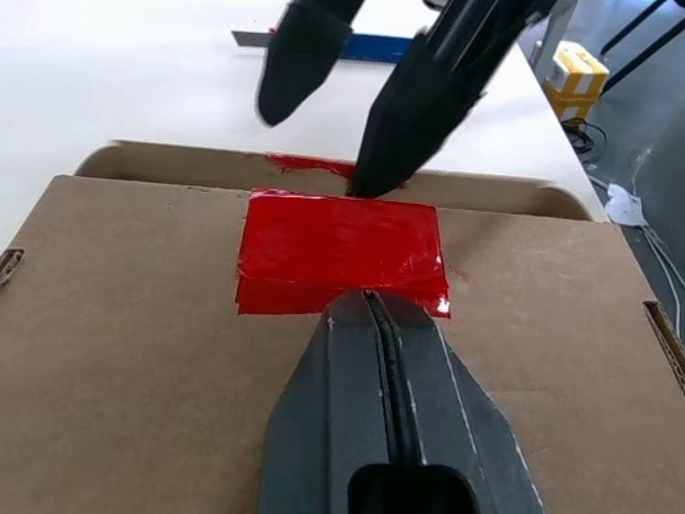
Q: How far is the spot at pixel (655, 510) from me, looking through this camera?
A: 8.5 cm.
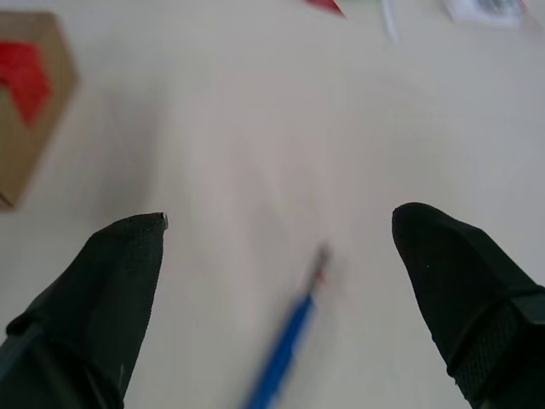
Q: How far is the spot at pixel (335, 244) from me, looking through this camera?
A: 19.9 cm.
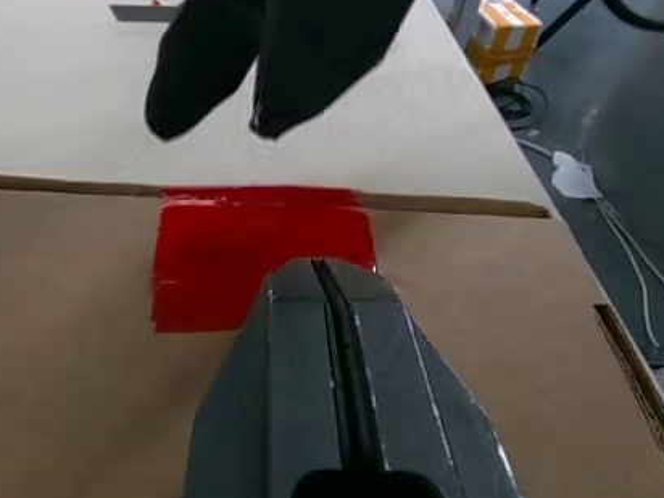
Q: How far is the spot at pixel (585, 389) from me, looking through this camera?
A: 13.5 cm.
